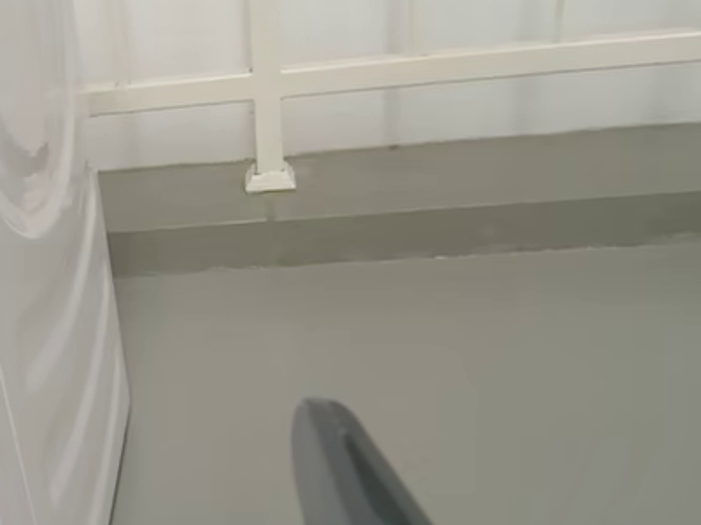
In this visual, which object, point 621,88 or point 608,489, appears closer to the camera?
point 608,489

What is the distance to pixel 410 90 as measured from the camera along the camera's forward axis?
146.9 centimetres

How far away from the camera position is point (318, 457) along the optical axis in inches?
3.96

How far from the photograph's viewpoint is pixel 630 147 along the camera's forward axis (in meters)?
1.46

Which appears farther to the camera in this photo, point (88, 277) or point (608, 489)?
point (608, 489)

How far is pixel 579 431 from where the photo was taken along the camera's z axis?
36.74 inches

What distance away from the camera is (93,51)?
50.47 inches

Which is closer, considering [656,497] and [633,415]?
[656,497]

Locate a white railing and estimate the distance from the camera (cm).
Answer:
(558,56), 135.9 cm

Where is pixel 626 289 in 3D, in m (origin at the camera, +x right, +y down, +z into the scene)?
(0.324, 0.038, 1.195)

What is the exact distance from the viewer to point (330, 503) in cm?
9.5

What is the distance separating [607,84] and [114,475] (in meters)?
1.03

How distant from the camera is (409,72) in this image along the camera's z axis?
53.07 inches

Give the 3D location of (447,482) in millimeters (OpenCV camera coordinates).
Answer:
(88, 209, 860)

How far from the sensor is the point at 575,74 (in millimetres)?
1491

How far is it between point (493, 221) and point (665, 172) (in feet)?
0.83

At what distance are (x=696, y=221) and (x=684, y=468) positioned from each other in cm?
50.4

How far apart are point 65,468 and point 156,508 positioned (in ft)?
0.73
